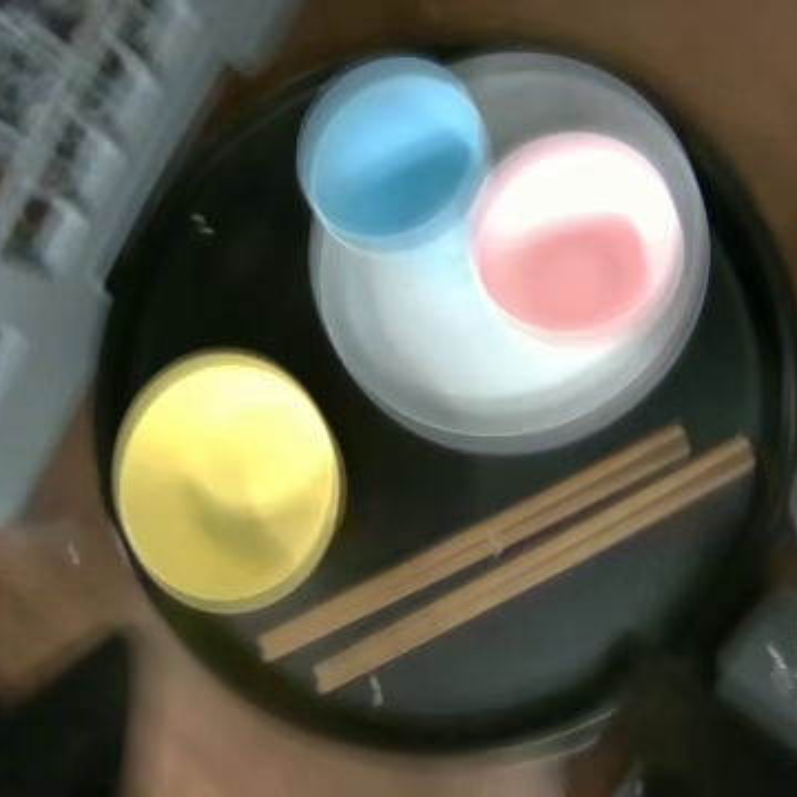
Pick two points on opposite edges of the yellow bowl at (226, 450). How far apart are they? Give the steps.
Real size ≈ 12.6 cm
Opposite edges: (228, 353), (228, 612)
Size in the image = 612 − 353 = 259 px
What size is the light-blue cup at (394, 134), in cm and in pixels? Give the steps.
Real size ≈ 8.2 cm
Opposite edges: (394, 58), (394, 253)
Size in the image = 253 − 58 = 195 px
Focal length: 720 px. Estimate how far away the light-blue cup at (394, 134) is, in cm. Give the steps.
Distance = focal length × real size ÷ size in the image = 720 × 8.2 ÷ 195 = 30.3 cm
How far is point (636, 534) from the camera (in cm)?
33.7
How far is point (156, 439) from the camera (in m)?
0.38
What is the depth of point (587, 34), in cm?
36.8
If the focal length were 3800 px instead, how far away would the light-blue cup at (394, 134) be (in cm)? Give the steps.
Distance = focal length × real size ÷ size in the image = 3800 × 8.2 ÷ 195 = 159.8 cm
